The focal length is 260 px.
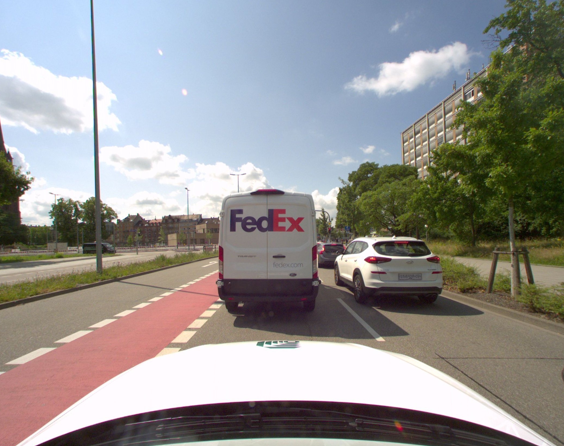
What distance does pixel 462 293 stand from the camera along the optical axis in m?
6.98

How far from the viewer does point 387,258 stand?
5807 mm

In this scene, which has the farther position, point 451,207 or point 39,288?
point 451,207

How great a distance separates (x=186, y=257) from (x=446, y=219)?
1773cm

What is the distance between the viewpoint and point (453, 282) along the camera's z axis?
7.68 meters

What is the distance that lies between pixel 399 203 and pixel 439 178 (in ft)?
36.1

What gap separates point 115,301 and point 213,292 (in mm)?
2575

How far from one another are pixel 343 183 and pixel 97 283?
56.7 ft

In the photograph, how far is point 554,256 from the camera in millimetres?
11727

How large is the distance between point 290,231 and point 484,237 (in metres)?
30.7

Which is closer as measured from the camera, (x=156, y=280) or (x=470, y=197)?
(x=470, y=197)

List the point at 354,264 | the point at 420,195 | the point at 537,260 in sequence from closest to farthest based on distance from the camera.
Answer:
the point at 354,264 → the point at 537,260 → the point at 420,195

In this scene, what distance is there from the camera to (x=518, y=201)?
17722mm

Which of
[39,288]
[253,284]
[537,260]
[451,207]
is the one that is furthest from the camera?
[451,207]

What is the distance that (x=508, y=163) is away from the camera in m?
6.47

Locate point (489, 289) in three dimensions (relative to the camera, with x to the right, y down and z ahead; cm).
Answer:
(545, 173, 697)

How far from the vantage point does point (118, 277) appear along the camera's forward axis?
10.4 metres

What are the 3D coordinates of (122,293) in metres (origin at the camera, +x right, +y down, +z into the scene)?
(-4.92, 2.14, 7.81)

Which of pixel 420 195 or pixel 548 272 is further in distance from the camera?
pixel 420 195

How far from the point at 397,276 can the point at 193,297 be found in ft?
17.1

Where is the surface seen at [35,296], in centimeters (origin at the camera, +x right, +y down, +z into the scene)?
(-667, 195, 677)

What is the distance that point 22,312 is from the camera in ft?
18.5

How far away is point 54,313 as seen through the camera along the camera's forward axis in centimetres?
546
